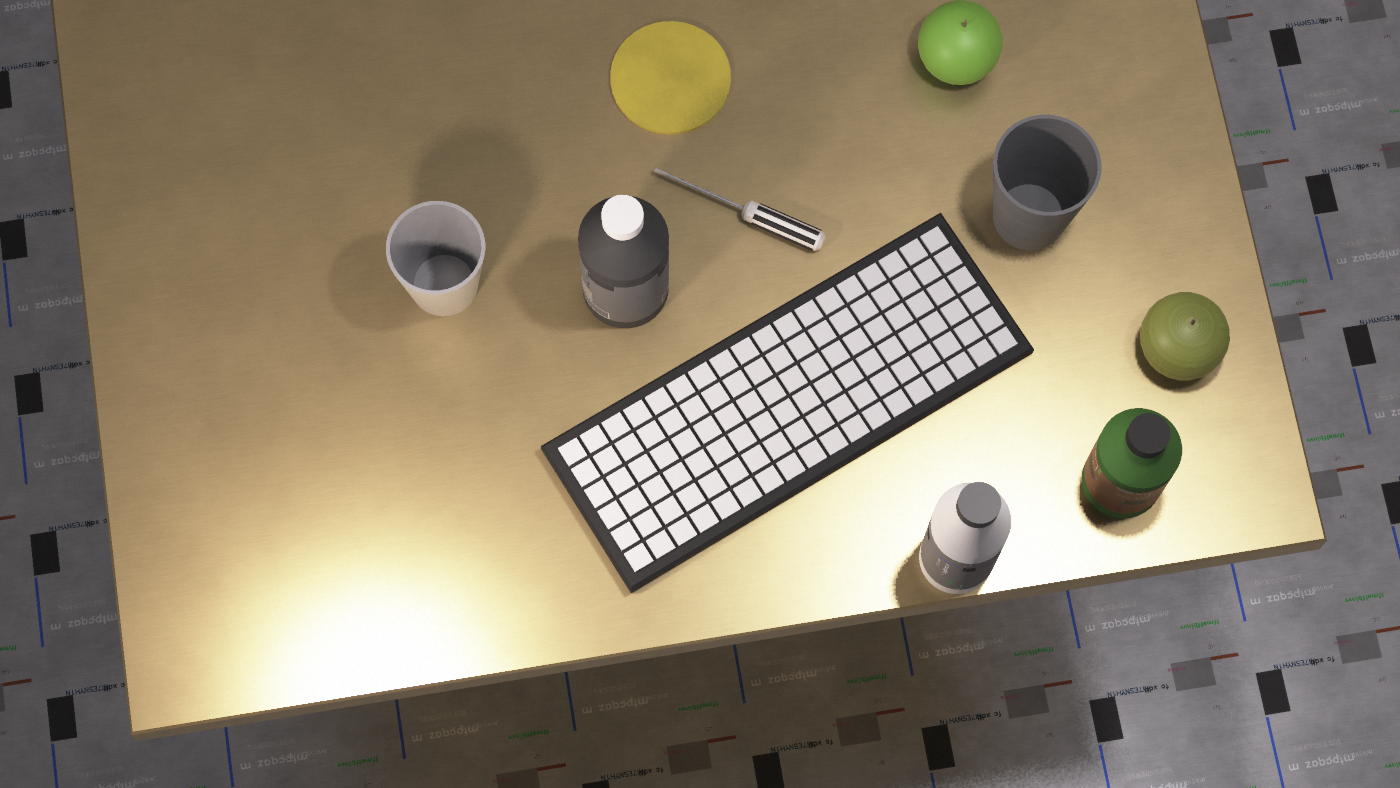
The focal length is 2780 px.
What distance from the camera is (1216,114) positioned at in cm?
218.0

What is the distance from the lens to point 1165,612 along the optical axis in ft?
9.10

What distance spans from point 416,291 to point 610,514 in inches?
8.59

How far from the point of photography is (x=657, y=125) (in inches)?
85.31

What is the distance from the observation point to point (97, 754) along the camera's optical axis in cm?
271.9

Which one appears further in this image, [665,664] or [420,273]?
[665,664]

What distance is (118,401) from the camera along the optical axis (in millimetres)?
2101

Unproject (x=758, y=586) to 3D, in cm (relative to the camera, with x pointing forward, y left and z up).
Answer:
(206.4, -4.3, -14.3)

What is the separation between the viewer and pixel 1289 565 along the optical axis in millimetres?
2789

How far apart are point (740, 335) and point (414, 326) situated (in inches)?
9.80

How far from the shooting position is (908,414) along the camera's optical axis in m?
2.09

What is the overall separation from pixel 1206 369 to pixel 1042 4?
336 mm

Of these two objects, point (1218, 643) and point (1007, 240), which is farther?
point (1218, 643)

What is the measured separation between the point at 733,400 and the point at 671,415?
0.05 meters

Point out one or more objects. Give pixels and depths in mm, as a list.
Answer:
- screwdriver [769,219]: 2132 mm
- coaster [670,77]: 2179 mm

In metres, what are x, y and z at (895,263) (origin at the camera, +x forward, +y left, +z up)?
(2.122, -0.149, 0.100)

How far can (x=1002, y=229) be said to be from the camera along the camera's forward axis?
212.6cm
